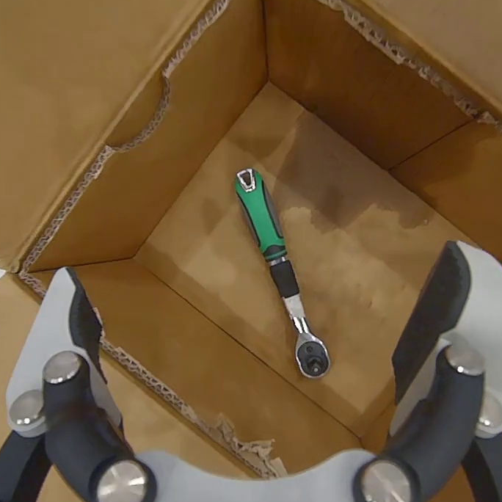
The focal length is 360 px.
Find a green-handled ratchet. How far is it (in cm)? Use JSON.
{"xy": [281, 273], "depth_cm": 32.2}
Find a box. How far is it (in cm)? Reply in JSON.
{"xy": [327, 64], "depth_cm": 24.2}
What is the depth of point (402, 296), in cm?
33.7
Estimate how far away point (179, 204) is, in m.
0.34
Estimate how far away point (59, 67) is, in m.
0.16
